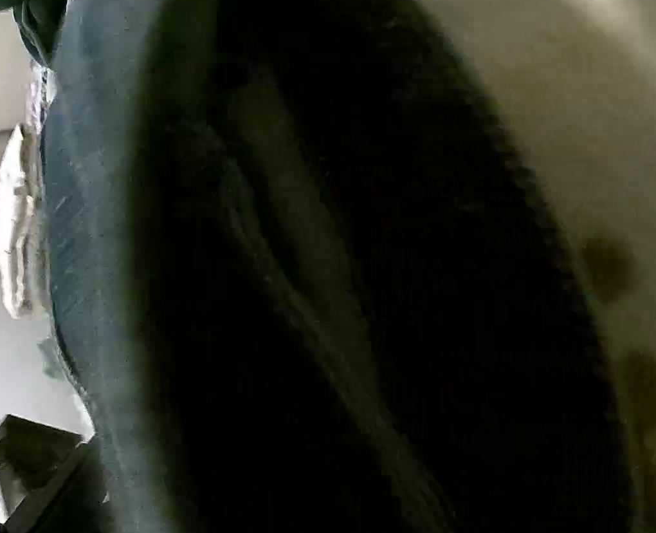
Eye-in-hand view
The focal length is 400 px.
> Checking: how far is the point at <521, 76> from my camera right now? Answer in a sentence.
Its depth is about 6 cm.
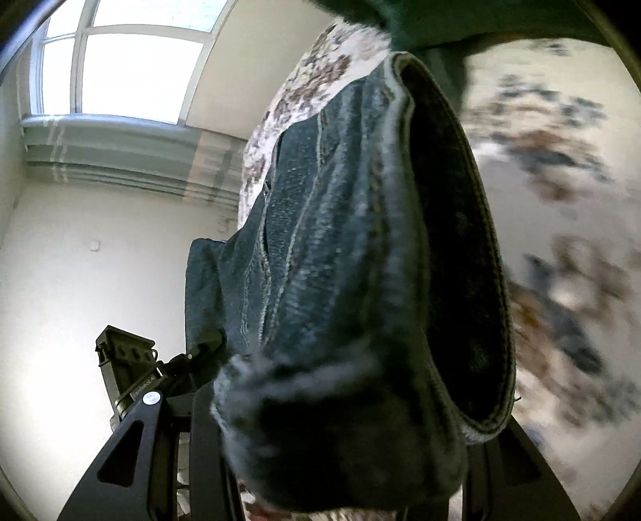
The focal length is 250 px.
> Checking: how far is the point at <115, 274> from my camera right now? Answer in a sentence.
Its depth is about 139 cm.
